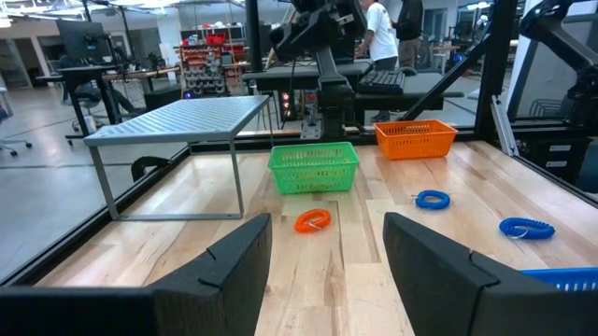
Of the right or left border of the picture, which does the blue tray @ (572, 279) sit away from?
left

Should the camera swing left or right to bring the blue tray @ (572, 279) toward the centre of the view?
right

